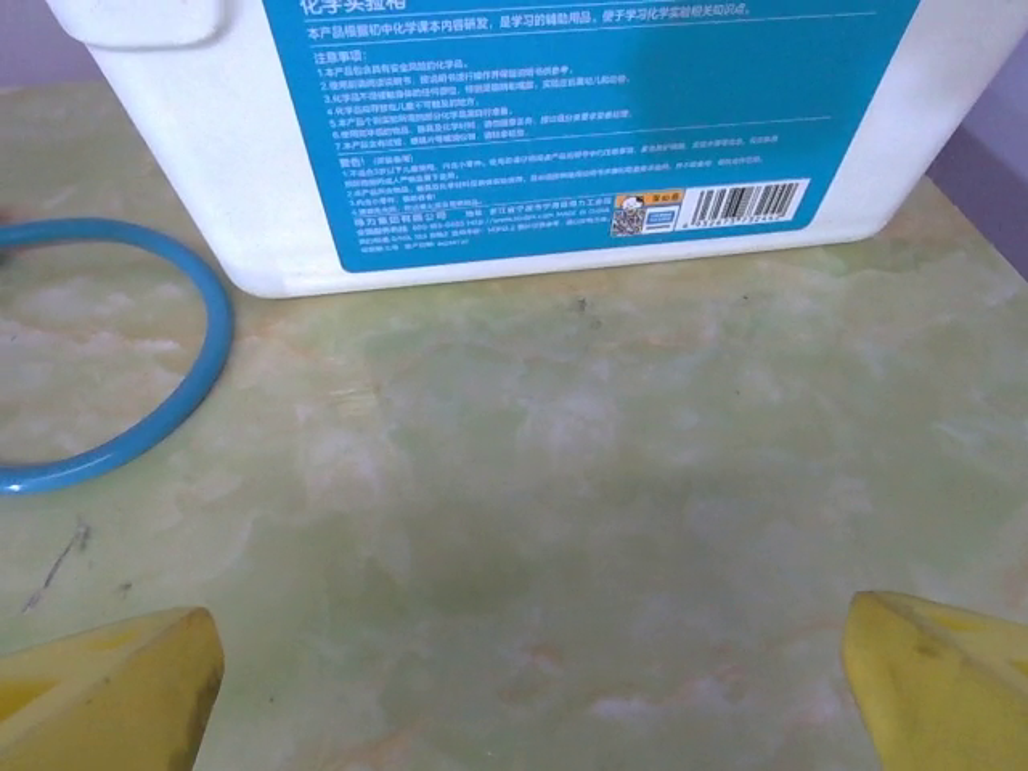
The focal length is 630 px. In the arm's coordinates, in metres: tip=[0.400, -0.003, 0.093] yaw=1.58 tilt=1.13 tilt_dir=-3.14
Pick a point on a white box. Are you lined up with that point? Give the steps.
White box: at (530, 145)
Going straight down, the gripper lands at: (528, 739)
Gap right in the image ≈ 0.003 m
Gap up in the image ≈ 0.154 m
Image right, in the arm's axes = (cos(yaw), sin(yaw)) = (cos(1.58), sin(1.58)) = (-0.009, 1.000)
Image up, in the arm's axes = (-sin(yaw), cos(yaw)) = (-1.000, -0.009)
Move = gap right × image right + gap up × image up = 0.003 × (-0.009, 1.000) + 0.154 × (-1.000, -0.009) = (-0.154, 0.002) m
Target = tip + move = (0.400, -0.003) + (-0.154, 0.002) = (0.246, -0.001) m
Distance to move = √((-0.154)² + 0.002²) = 0.154 m
Lined up (within 0.02 m)? 0.154 ≥ 0.02, so no
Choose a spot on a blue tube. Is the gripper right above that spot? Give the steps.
Blue tube: at (113, 355)
Going straight down, the gripper lands at: (528, 739)
Gap right in the image ≈ -0.151 m
Gap up in the image ≈ 0.125 m
Image right, in the arm's axes = (cos(yaw), sin(yaw)) = (cos(1.58), sin(1.58)) = (-0.009, 1.000)
Image up, in the arm's axes = (-sin(yaw), cos(yaw)) = (-1.000, -0.009)
Move = gap right × image right + gap up × image up = -0.151 × (-0.009, 1.000) + 0.125 × (-1.000, -0.009) = (-0.124, -0.152) m
Target = tip + move = (0.400, -0.003) + (-0.124, -0.152) = (0.276, -0.155) m
Distance to move = √((-0.124)² + (-0.152)²) = 0.196 m
Lined up (within 0.02 m)? 0.196 ≥ 0.02, so no
